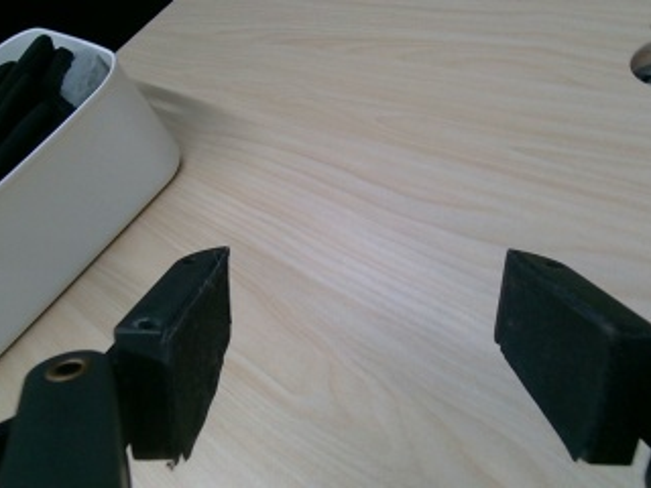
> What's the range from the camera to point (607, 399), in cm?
6.9
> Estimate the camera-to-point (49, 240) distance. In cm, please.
29.6
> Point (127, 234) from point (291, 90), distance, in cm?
18.1
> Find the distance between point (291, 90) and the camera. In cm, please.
37.9
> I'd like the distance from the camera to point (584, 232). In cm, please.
22.9
